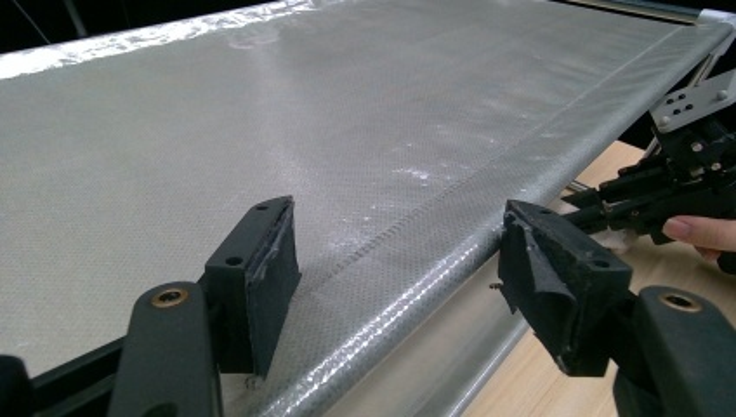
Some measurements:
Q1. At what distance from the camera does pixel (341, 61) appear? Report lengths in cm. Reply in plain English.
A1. The distance from the camera to pixel (341, 61) is 29.5 cm.

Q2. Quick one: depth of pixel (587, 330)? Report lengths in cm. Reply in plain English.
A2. Seen from the camera, pixel (587, 330) lies at a depth of 7.1 cm.

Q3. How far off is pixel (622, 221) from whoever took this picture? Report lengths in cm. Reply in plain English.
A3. Pixel (622, 221) has a depth from the camera of 30.4 cm.

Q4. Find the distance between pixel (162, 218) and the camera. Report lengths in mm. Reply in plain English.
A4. Measured from the camera, pixel (162, 218) is 176 mm away.

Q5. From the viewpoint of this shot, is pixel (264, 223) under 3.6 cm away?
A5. No

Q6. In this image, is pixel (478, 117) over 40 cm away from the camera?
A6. No

